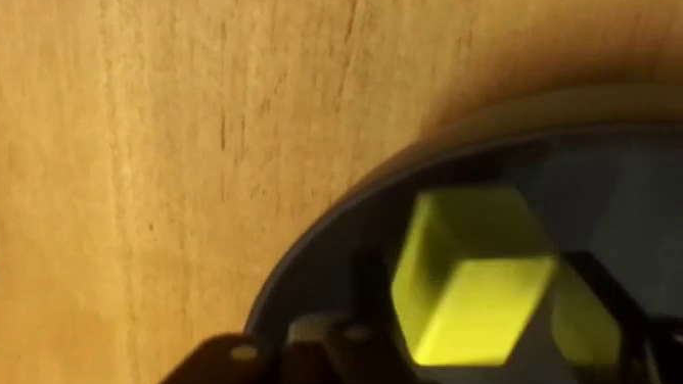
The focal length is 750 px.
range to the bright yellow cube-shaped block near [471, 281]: 162 mm.
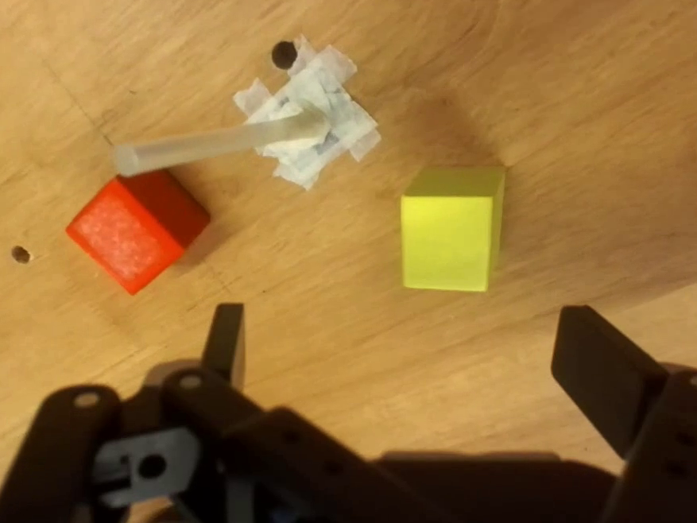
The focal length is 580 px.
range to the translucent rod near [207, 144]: 147 mm.
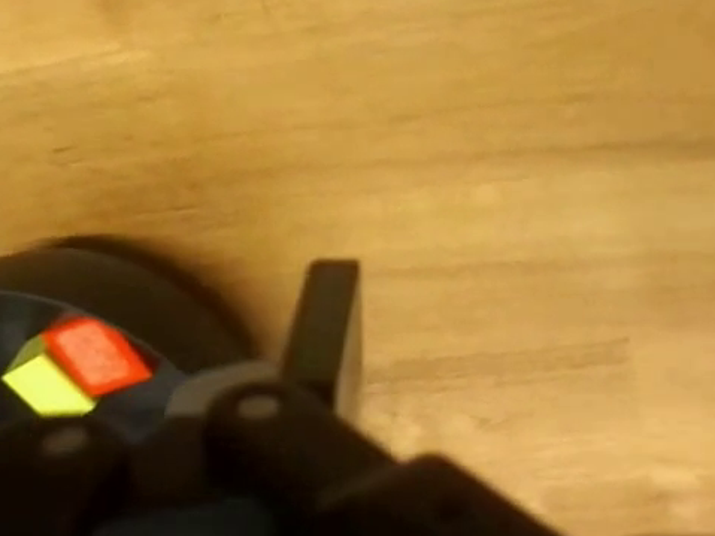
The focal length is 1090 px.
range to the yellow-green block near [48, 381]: 498 mm.
